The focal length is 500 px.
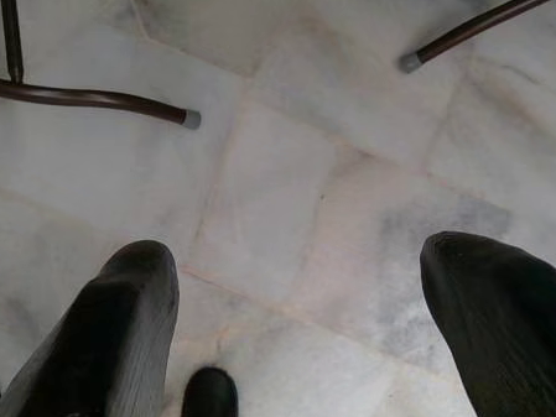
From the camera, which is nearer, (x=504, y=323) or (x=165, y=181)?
(x=504, y=323)

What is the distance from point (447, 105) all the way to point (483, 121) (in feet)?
0.191

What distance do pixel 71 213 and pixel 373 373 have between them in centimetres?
47.2

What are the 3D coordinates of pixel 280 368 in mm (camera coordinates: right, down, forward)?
(2, 213, 660)

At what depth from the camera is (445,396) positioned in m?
0.667

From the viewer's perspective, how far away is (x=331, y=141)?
73.4 centimetres

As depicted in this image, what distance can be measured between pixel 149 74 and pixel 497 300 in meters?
0.741

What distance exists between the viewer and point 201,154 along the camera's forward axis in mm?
717

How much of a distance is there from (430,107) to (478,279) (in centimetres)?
72.2

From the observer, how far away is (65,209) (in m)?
0.687

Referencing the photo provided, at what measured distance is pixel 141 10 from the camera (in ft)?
2.550

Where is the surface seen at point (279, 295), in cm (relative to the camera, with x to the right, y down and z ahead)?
(0.1, 11.8, 68.0)

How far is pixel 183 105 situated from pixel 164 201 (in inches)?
5.87

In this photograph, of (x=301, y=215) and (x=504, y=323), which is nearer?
(x=504, y=323)

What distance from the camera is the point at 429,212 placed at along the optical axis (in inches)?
28.34

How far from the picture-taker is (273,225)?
700mm

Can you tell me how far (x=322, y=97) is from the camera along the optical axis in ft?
2.459

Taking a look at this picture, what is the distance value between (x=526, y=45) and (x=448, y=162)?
243 mm

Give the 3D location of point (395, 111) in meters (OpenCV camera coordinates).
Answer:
(0.174, -0.144, 0.752)

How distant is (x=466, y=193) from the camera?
0.731 metres

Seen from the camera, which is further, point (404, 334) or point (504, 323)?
point (404, 334)
